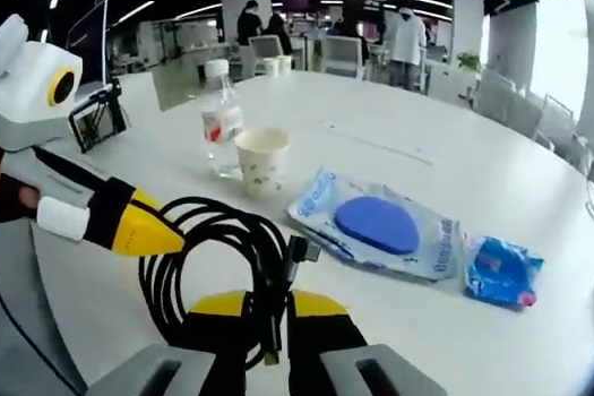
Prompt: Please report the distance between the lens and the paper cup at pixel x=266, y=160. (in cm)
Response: Approx. 27.6 centimetres

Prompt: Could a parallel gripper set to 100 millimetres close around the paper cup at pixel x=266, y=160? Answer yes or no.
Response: Yes

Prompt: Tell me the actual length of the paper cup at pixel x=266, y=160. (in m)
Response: Approx. 0.093 metres

